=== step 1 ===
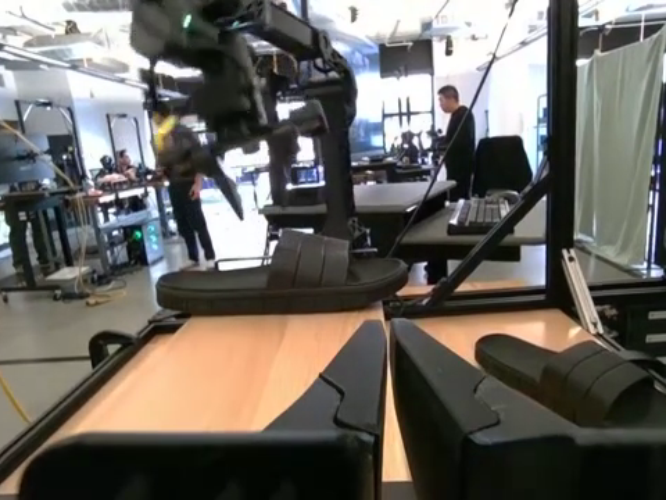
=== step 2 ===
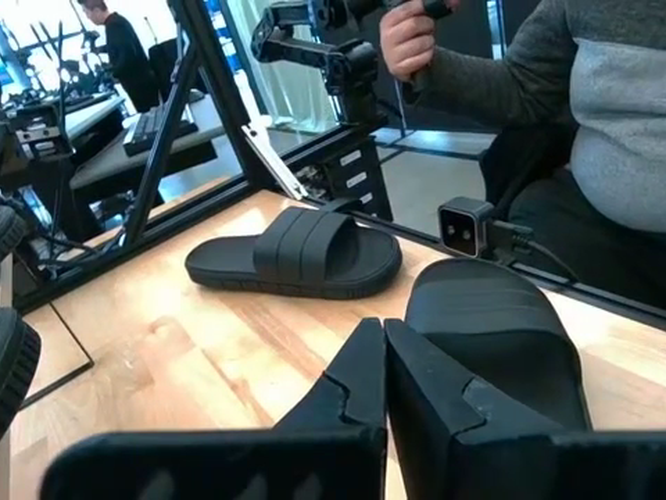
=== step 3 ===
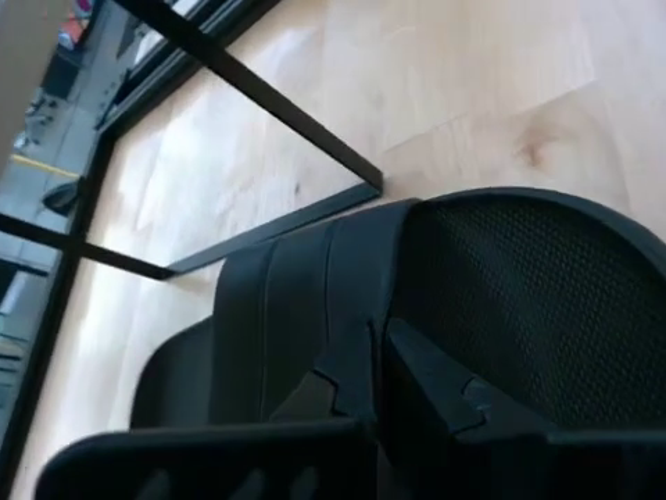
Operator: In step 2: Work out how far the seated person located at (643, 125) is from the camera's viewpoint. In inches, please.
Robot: Looks like 23.7 in.
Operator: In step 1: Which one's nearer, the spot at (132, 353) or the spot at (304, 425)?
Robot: That's the spot at (304, 425).
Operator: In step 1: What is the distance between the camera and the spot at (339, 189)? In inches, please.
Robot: It's roughly 29.4 in from the lens.
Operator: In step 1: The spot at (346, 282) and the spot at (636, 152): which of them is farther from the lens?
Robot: The farther one is the spot at (636, 152).
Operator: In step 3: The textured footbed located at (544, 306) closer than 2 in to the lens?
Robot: No
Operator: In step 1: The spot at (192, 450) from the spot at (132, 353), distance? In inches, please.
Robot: 30.2 in or so.
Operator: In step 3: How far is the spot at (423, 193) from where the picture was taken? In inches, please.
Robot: It's 7.2 in away.
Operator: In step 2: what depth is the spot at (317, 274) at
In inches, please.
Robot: 16.5 in from the camera.
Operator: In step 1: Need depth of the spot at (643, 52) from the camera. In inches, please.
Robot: About 123.9 in.
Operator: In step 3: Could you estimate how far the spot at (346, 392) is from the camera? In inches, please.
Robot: Estimated at 2.7 in.
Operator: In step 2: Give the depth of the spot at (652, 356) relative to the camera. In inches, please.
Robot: I'd estimate 10.9 in.
